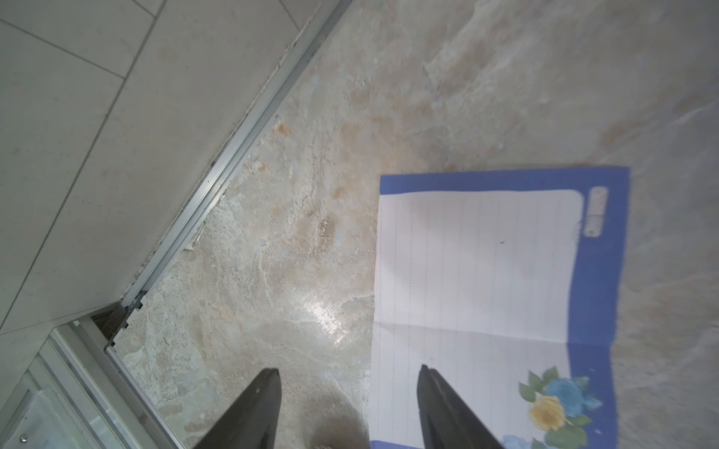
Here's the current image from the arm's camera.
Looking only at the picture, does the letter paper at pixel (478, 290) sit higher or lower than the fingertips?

higher

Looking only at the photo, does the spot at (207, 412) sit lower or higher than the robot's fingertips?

lower

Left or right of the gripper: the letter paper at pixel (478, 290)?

right

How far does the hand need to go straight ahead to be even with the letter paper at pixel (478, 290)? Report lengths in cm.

approximately 5.1 centimetres

